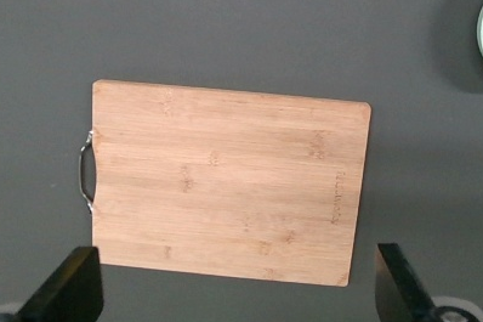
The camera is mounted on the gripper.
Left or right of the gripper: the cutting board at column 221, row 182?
Looks like left.
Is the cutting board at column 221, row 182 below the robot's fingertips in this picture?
No.
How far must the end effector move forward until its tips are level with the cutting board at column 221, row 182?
Roughly 408 mm.
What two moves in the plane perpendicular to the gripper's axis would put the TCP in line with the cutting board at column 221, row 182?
Move 49 mm left and 78 mm down.
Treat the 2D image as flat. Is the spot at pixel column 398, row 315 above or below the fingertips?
In the 2D image, the spot at pixel column 398, row 315 is below the fingertips.
